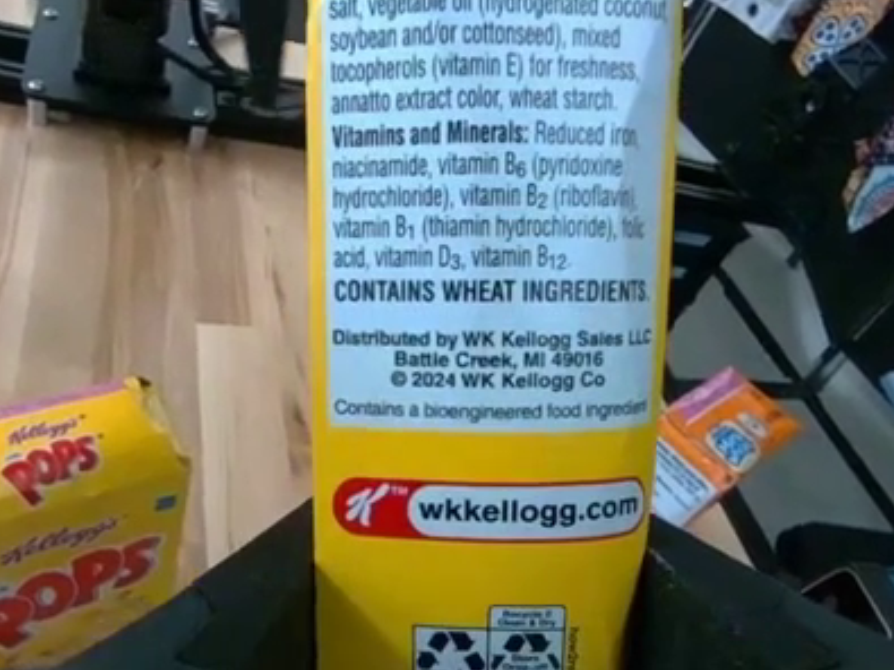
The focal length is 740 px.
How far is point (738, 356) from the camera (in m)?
2.31
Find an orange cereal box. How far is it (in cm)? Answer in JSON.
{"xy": [727, 426], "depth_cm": 31.0}
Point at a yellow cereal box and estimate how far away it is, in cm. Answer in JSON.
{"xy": [44, 485], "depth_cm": 19.7}
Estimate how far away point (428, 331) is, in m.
0.08
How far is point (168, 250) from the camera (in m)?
0.46
